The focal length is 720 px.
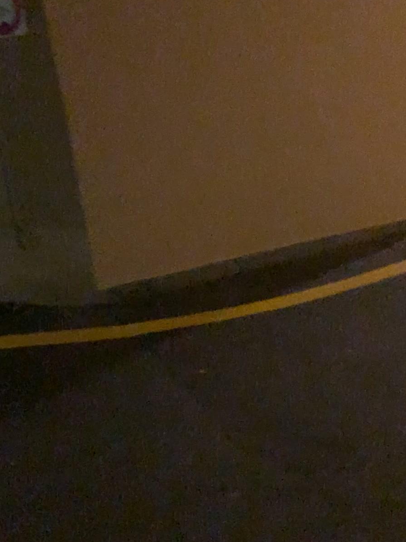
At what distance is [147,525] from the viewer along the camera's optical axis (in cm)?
239

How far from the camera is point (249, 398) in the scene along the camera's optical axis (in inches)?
120

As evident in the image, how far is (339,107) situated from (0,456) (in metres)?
2.98

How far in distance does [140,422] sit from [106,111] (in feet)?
6.19

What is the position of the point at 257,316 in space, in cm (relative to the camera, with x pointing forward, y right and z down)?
(384, 29, 24)

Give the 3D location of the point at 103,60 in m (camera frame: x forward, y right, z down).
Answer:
(4.00, -0.56, -1.18)

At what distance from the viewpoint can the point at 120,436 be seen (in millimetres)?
2927

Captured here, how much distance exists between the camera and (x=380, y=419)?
8.99ft

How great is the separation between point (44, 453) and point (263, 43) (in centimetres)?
272

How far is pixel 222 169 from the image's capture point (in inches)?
175

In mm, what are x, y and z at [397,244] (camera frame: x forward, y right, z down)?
(4576, 1242, -166)

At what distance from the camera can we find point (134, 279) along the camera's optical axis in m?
4.41

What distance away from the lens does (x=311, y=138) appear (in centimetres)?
462

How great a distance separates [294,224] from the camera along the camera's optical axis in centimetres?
472

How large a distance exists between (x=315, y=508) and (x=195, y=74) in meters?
2.72

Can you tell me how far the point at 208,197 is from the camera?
4.46 meters
